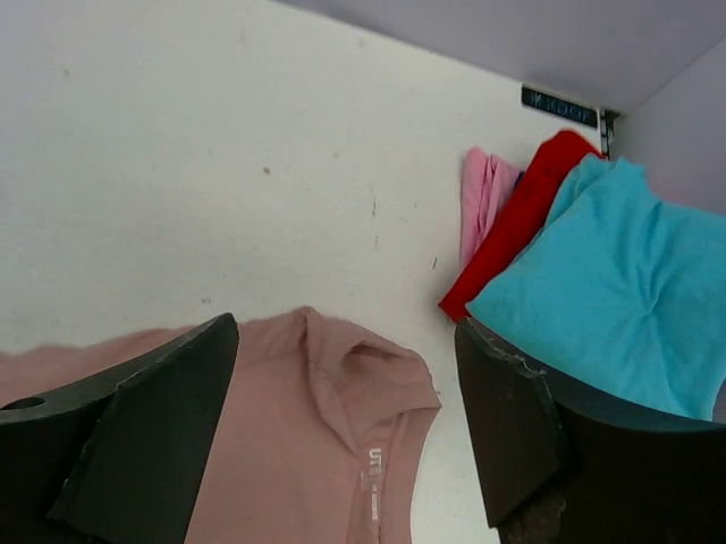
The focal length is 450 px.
Point (x=285, y=17) lies at roughly 498 millimeters from the camera.
The camera depth at point (x=57, y=135) is 395 millimeters.
The camera is separated from point (x=355, y=68) by 500 millimeters.
The camera's distance to point (x=587, y=94) comes out to 570 millimeters.
